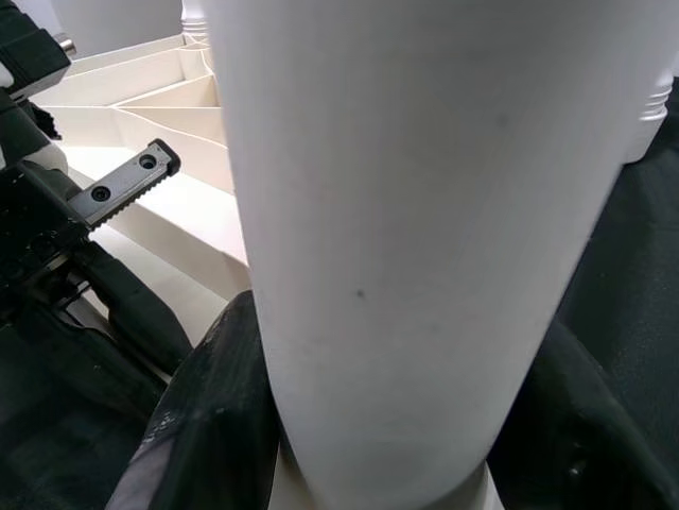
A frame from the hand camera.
How far into the scene is the spot at pixel (647, 276), counting from the camera? I'd say 215 millimetres.
Measure the spot at pixel (477, 429) to the spot at pixel (326, 472), straight line. Somewhere around 22 millimetres.
What distance separates the spot at pixel (326, 472) from the camera? It's roughly 61 millimetres from the lens.
How much extra depth does the spot at pixel (160, 163) have over the spot at pixel (185, 379)? Around 83 millimetres deeper.
Which is more close to camera, the spot at pixel (100, 342) or the spot at pixel (595, 376)? It looks like the spot at pixel (595, 376) is nearer.
